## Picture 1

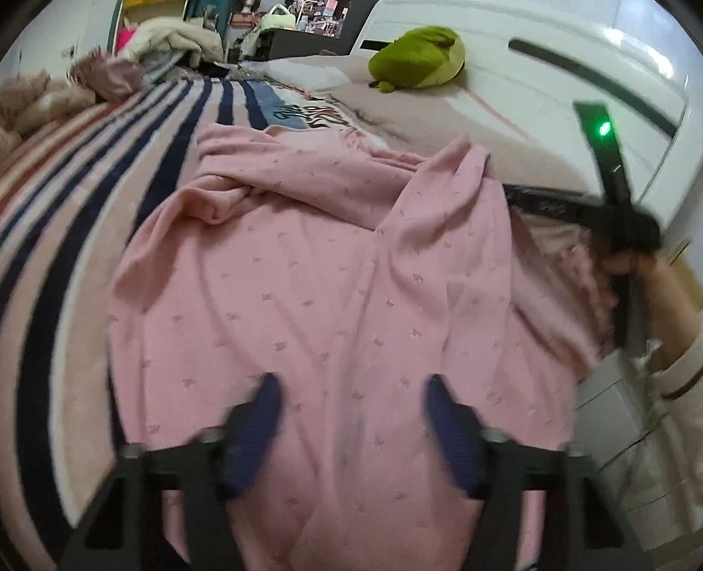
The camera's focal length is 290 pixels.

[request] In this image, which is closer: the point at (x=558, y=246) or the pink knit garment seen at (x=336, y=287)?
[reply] The pink knit garment seen at (x=336, y=287)
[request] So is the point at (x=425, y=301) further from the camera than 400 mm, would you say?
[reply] Nope
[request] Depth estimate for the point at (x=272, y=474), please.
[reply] Approx. 88 mm
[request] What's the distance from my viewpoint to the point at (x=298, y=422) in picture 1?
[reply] Approx. 106 mm
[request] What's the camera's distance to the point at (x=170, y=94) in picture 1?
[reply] Approx. 596 mm
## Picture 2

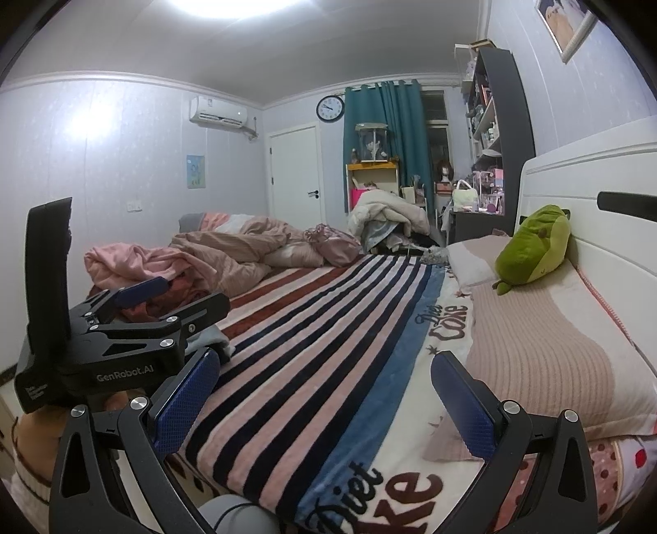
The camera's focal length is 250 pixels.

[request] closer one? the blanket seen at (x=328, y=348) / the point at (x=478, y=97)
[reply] The blanket seen at (x=328, y=348)
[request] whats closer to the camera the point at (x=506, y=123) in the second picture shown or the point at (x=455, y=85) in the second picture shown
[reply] The point at (x=506, y=123) in the second picture shown
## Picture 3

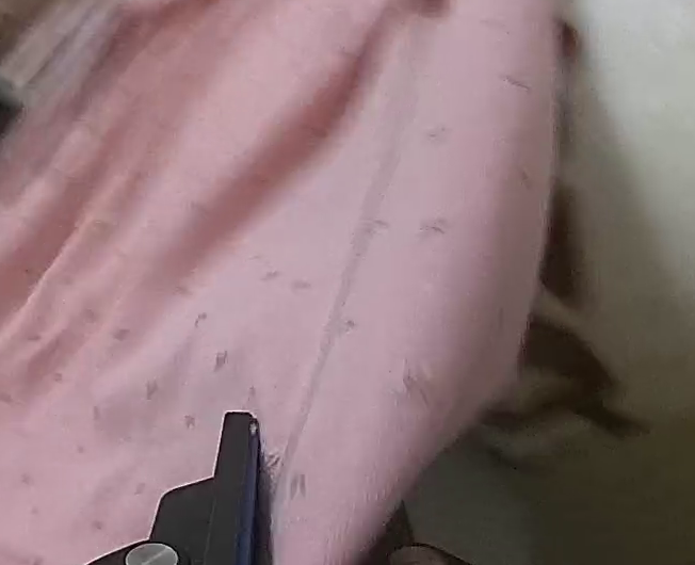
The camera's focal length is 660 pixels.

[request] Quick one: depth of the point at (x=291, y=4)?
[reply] Approx. 313 mm
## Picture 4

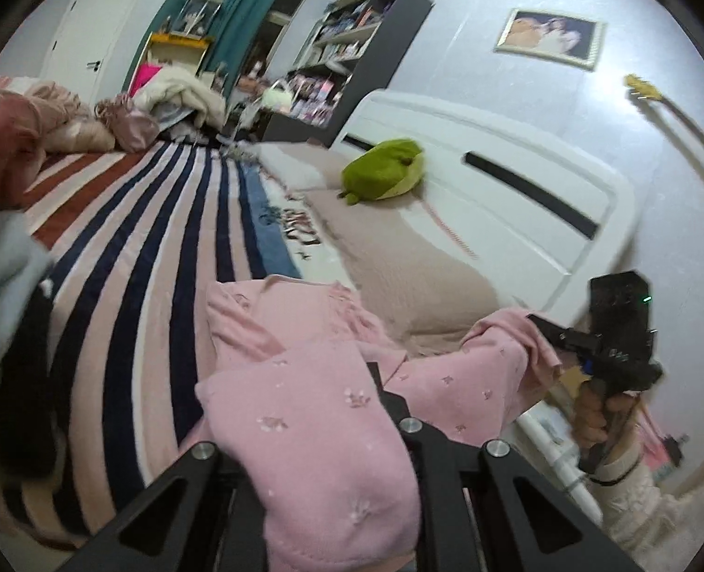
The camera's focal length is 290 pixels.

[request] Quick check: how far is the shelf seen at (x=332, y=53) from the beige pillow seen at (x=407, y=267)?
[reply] Approx. 2124 mm
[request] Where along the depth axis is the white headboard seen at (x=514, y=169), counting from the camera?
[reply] Approx. 749 mm
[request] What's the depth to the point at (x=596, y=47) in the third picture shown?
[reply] Approx. 193 mm
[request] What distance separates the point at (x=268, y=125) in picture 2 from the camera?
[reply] Approx. 3431 mm
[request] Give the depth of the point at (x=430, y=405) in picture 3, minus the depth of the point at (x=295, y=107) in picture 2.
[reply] -3077 mm
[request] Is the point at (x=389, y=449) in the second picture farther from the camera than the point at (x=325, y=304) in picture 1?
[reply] Yep
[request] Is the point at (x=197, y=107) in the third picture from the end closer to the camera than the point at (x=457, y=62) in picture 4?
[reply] Nope
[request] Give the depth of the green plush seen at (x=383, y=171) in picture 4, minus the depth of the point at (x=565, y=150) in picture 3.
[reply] 637 mm
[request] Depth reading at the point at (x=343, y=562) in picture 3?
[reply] Approx. 81 mm
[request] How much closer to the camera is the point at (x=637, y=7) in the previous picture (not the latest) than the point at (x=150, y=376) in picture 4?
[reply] 32 mm
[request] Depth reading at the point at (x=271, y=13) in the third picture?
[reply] Approx. 325 mm
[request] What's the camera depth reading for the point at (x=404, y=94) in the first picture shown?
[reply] Approx. 585 mm
